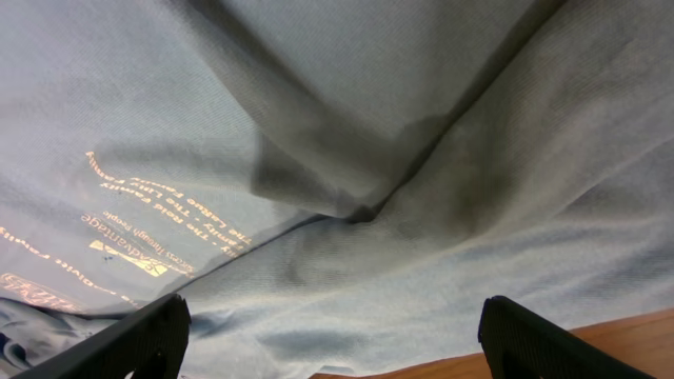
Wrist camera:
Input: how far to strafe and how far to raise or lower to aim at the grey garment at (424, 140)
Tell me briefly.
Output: Adjust 3.0 centimeters right and 3.9 centimeters up.
